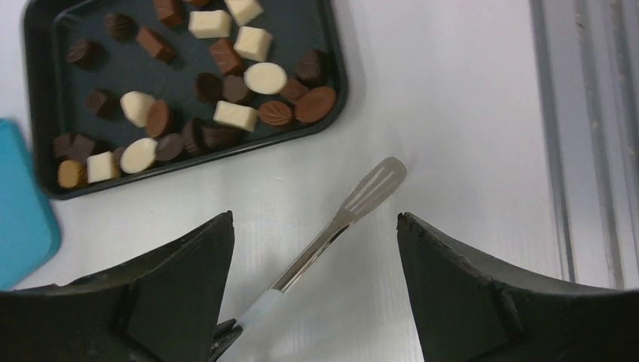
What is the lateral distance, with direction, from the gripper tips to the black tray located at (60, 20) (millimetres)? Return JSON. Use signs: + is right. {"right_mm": -299}
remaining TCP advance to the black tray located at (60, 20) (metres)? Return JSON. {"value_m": 0.303}
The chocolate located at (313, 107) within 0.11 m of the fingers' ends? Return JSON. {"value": false}
